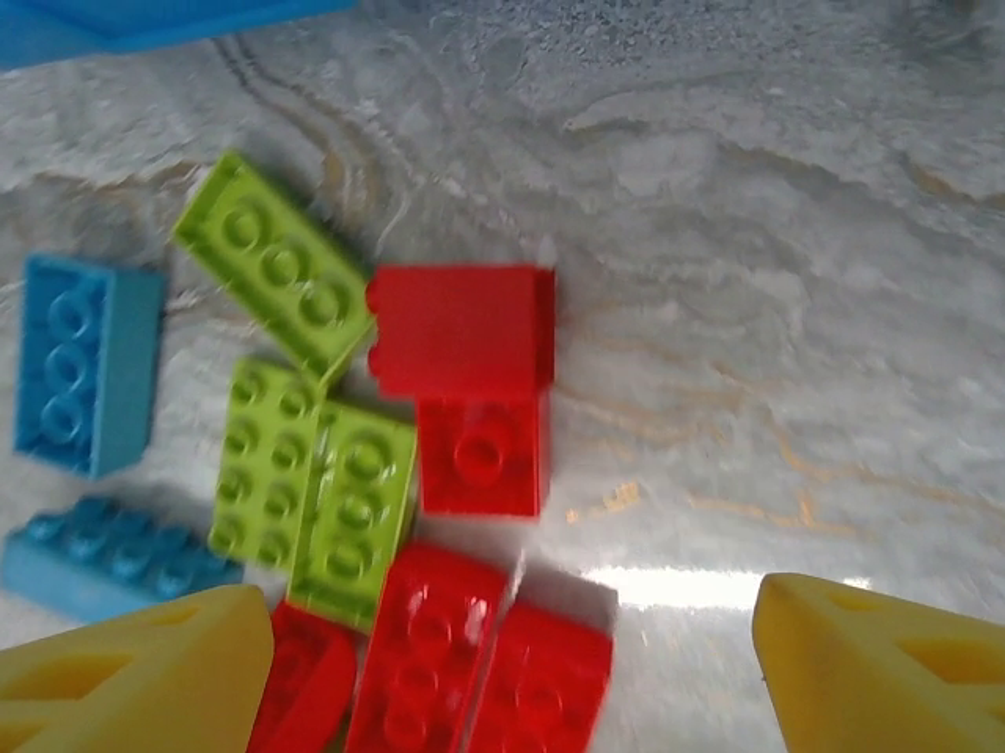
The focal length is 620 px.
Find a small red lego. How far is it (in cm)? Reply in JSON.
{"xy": [442, 596], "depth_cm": 16.7}
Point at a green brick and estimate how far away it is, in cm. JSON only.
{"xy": [270, 258], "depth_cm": 17.5}
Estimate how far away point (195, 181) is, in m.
0.187
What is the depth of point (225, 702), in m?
0.080
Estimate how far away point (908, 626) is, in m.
0.072
